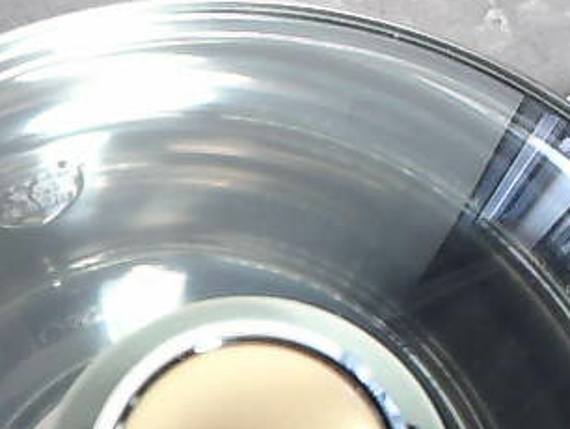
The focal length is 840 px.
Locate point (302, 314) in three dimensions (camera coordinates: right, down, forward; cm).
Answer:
(0.3, 1.5, 12.3)

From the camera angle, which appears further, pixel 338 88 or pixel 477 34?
pixel 477 34

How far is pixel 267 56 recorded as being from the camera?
0.181 metres

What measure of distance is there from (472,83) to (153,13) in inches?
2.64

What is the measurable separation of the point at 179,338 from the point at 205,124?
0.276 ft

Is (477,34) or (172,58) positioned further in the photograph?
(477,34)

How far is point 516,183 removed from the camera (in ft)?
0.581

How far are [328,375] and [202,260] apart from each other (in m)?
0.088

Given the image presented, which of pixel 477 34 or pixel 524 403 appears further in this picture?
pixel 477 34

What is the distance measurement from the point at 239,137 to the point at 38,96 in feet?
0.141

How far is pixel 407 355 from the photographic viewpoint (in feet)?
0.612

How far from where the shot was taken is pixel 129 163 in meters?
0.184

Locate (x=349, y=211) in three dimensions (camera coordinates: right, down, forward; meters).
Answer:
(0.014, -0.001, 0.187)

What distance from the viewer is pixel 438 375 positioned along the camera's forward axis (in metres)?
0.185

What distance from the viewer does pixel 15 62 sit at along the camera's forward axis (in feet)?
0.577

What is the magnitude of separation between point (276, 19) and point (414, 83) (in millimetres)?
31

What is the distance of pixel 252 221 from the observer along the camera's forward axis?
18.9cm

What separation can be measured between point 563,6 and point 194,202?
28.2 cm

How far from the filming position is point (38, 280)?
0.185 m

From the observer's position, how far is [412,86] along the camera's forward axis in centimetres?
17.9

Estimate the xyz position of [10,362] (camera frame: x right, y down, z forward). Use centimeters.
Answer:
(-6.1, 3.3, 18.3)
